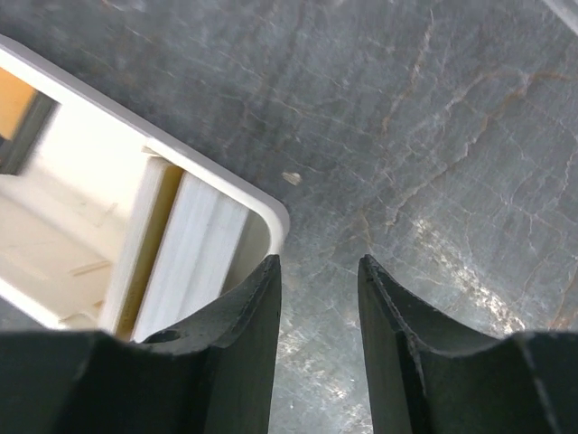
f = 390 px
What's the straight distance from the spot at pixel column 185, row 406 over to the spot at pixel column 88, row 181? [cm] A rough figure will do. Number only.
=> 21
What's the straight distance from the spot at pixel column 545, row 286 over to the spot at pixel column 317, row 221? [cm] A rough figure will do. Number only.
=> 12
What's the straight distance from the spot at pixel column 101, row 389 over to the spot at pixel column 317, row 408? [cm] A rough figure will do. Number only.
=> 21
Distance of the spot at pixel column 101, row 389 from the lens? [cm] A rough figure will do. Number only.
=> 4
